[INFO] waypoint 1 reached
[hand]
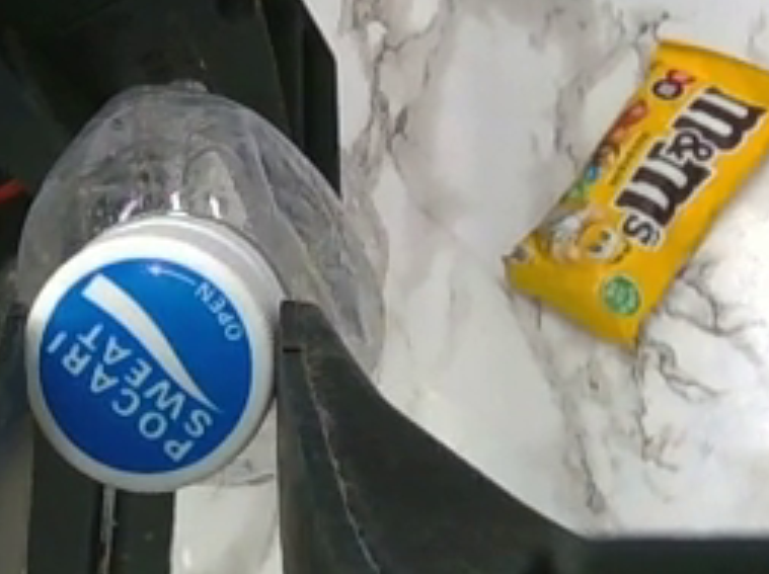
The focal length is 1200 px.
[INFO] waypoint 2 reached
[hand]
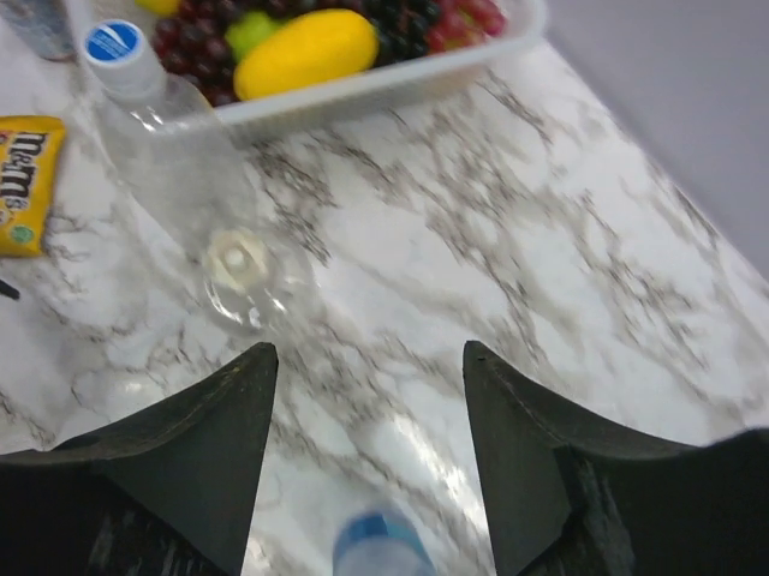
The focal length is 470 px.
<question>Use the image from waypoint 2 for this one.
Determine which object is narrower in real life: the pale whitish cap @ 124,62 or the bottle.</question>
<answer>the pale whitish cap</answer>
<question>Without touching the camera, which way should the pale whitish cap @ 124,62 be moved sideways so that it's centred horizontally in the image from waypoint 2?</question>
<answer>right</answer>
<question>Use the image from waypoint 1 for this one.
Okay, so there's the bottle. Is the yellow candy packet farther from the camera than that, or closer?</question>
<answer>farther</answer>
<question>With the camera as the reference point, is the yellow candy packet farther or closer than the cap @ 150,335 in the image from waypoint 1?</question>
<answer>farther</answer>
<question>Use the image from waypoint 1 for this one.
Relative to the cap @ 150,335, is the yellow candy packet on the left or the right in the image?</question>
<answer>right</answer>
